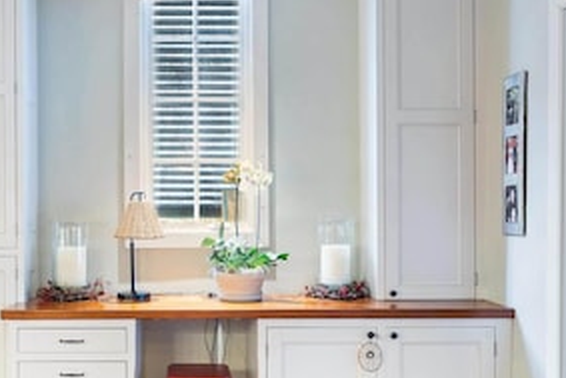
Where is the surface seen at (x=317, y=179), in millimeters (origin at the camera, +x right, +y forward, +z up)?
(176, 3923, 51)

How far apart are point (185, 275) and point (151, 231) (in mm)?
517

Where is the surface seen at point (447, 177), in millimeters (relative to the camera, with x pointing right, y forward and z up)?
(809, 3637, 53)

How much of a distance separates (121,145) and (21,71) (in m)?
0.67

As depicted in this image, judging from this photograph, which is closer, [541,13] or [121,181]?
[541,13]

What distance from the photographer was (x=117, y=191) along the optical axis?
3774 mm

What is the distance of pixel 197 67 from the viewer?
12.8 feet

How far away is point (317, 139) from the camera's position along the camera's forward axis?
3.93m

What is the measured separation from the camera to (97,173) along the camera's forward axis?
12.3 feet

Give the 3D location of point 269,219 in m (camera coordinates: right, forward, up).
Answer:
(-0.09, 3.87, -0.17)

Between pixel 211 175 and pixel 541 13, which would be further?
pixel 211 175

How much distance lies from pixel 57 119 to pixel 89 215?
56cm

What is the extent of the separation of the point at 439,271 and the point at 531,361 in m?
0.64

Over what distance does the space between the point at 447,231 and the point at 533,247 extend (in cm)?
52

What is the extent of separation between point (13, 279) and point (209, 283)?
3.48 ft

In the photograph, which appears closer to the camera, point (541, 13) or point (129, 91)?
point (541, 13)

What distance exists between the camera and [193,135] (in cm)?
388

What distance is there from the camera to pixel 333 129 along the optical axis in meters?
3.94

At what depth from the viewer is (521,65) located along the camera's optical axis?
132 inches

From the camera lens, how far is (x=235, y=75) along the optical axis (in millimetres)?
3930

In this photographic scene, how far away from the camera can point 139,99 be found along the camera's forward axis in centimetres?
382
